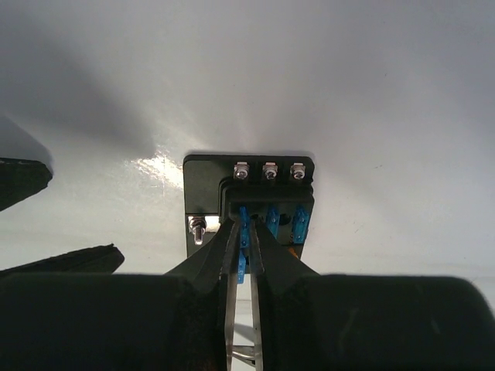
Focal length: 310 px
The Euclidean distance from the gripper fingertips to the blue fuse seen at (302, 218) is 3.2cm.
